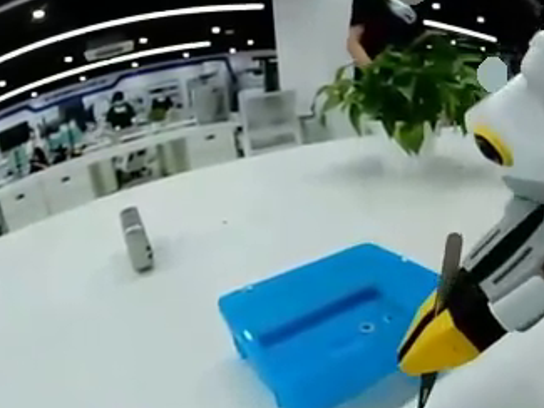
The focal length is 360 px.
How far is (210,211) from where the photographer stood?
2.291 ft

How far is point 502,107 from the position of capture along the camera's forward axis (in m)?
0.139

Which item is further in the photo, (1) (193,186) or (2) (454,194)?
(1) (193,186)

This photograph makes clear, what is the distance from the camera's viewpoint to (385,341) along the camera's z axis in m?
0.222

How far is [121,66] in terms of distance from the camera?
184.99 inches

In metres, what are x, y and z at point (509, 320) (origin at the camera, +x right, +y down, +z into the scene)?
(0.112, 0.052, 0.132)

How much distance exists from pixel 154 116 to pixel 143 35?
1.283 meters

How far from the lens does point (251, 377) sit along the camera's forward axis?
26.2cm

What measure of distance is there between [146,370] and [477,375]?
28.6cm

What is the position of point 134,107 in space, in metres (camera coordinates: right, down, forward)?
(-2.049, -1.472, 4.858)

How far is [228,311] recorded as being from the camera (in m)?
0.271

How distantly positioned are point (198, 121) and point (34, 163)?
3227 mm

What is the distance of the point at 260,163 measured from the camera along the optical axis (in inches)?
42.91

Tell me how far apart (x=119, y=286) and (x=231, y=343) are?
0.225 m

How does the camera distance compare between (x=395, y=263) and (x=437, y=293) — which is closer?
(x=437, y=293)

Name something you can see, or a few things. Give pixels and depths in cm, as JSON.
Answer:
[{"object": "blue container", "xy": [330, 323], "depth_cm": 30.7}, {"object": "tweezers", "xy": [425, 393], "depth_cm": 18.3}]

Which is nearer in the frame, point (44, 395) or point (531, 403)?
point (531, 403)

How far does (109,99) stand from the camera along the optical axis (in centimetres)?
478.6
